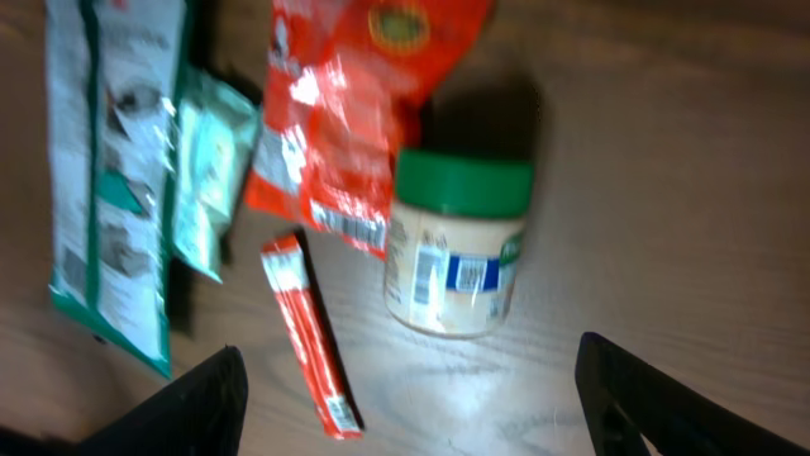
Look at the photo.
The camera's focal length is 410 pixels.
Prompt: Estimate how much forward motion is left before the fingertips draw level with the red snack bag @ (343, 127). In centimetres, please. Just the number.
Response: 13.6

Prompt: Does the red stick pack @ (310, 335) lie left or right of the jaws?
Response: left

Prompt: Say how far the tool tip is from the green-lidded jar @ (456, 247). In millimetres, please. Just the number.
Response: 89

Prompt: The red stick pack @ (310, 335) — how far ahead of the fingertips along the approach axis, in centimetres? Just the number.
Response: 15.0

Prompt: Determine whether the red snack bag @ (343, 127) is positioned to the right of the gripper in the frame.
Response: no

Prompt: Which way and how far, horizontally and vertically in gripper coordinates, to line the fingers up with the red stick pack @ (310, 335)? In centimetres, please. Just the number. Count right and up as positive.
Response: (-6.2, -11.1)

